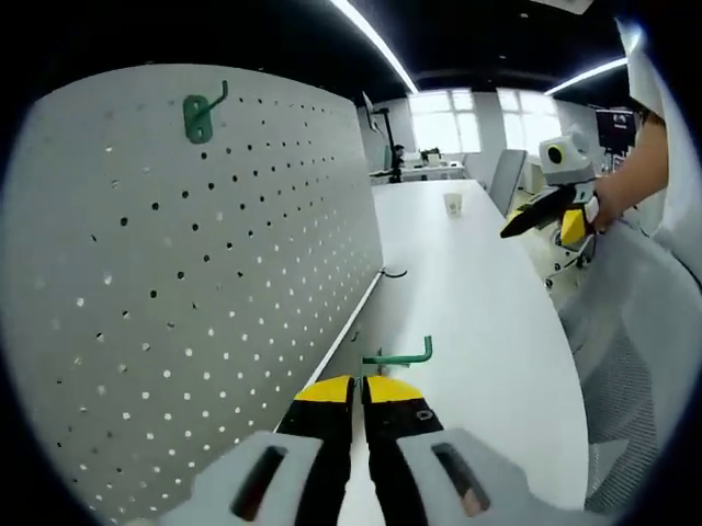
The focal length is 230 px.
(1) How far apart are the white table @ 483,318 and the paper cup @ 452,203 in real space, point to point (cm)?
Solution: 57.3
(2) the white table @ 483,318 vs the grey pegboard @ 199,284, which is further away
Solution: white table
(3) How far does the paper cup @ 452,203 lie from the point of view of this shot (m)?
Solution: 0.773
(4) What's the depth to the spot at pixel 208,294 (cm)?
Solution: 15.2
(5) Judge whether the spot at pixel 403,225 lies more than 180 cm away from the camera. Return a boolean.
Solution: False
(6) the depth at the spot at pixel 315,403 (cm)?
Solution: 7.8
